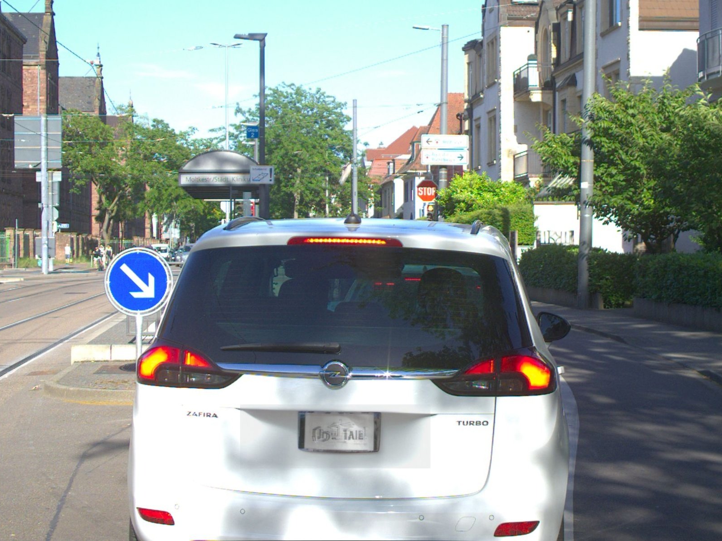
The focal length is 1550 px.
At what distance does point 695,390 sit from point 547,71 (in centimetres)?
4788

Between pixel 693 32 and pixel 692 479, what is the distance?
40952 mm

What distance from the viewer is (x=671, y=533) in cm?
858

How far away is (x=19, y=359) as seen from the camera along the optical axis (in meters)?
20.0

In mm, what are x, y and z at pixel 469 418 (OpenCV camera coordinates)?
(409, 554, 5835)

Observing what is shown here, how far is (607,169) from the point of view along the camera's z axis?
34.9m

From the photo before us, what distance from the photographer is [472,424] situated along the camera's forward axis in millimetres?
5795

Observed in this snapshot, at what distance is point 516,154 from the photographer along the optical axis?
220 feet

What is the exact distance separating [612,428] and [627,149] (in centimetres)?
2215

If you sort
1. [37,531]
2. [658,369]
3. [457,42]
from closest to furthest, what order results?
[37,531] < [658,369] < [457,42]

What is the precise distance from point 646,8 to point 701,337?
26.8 metres

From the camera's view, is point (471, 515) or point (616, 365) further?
point (616, 365)

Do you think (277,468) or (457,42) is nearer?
(277,468)

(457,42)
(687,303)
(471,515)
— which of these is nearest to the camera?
(471,515)

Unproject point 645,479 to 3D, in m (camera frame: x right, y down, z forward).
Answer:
(1.93, 1.41, 10.55)

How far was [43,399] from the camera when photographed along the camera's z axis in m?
14.8

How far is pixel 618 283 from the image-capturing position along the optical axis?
34.2 metres

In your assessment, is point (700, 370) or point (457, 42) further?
point (457, 42)

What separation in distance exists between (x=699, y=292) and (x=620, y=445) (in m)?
16.0

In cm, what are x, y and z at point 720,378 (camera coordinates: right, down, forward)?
(433, 129, 1871)

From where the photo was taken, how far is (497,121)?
71524 millimetres

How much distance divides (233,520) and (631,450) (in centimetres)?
671

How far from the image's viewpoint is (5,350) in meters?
21.8
